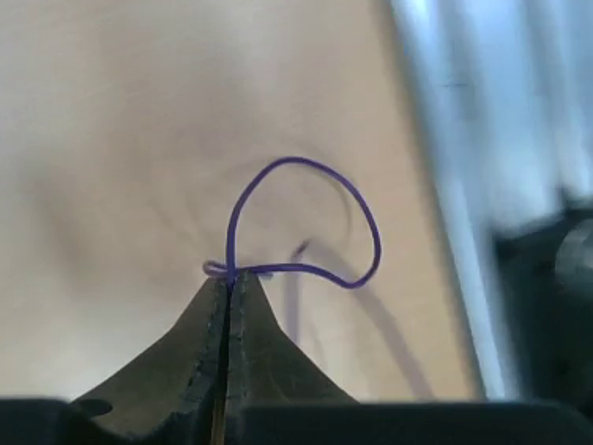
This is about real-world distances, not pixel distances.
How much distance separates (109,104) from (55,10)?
0.092 feet

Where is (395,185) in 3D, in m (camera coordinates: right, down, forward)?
(0.032, -0.012, 0.207)

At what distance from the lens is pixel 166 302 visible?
18.7 centimetres

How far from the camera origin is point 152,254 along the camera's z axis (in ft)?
0.60

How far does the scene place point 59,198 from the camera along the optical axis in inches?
6.67

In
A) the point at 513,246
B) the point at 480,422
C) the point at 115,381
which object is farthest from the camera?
the point at 513,246

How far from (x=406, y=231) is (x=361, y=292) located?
25mm

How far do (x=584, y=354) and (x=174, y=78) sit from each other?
0.607ft

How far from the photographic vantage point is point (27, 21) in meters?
0.16

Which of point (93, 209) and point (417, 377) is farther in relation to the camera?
point (417, 377)

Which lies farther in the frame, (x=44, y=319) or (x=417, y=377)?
(x=417, y=377)

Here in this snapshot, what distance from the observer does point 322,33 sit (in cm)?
18.7

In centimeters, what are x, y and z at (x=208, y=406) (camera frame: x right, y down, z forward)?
(-1.1, 2.3, 7.7)

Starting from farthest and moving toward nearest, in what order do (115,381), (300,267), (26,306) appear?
(300,267), (26,306), (115,381)

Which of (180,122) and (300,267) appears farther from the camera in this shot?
(300,267)

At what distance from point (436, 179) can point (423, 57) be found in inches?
1.58

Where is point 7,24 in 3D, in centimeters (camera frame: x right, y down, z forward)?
(-7.5, -5.2, 15.6)

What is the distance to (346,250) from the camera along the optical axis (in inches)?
8.09

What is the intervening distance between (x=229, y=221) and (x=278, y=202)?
0.02 meters

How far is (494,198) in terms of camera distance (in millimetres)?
221

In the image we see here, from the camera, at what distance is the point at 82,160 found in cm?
17.0

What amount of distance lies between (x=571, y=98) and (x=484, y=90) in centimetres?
3.6

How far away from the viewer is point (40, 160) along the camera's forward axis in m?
0.17
